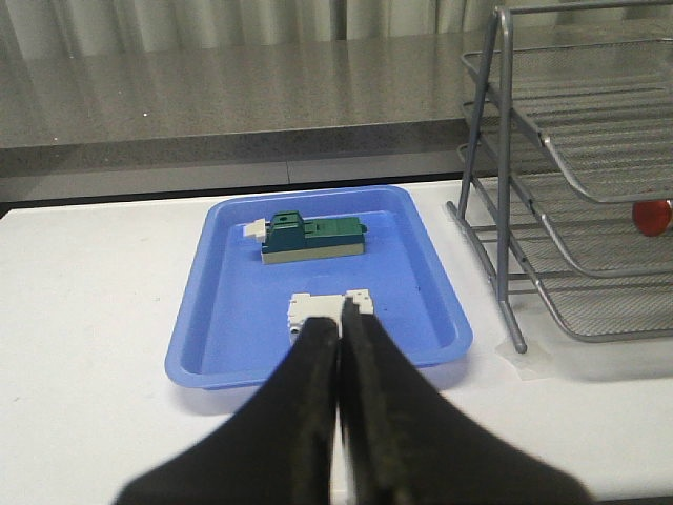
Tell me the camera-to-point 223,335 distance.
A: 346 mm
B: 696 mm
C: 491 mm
C
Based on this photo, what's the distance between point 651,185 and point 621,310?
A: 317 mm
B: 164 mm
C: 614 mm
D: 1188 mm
B
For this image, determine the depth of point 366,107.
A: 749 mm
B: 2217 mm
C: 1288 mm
A
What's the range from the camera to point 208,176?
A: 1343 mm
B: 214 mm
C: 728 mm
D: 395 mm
C
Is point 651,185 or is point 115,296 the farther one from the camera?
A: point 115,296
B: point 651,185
A
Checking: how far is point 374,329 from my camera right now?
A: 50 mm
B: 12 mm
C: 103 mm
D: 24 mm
C
